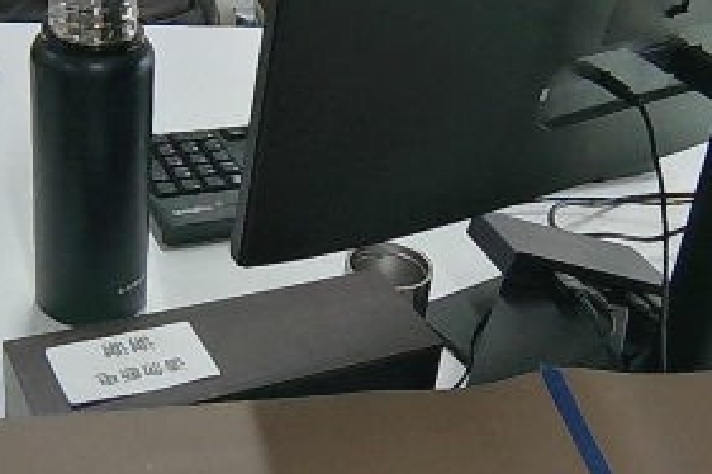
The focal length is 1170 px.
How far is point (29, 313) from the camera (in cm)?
74.8
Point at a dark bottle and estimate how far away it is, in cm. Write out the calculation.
Pixel: (92, 54)
Endpoints: (34, 138), (148, 138)
Apparent span = 148 - 34 = 114 px
Real span ~ 6.5 cm
Depth = focal length * real span / apparent span = 1170 * 6.5 / 114 = 66.7 cm
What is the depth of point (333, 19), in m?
0.517
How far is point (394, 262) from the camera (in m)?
0.749
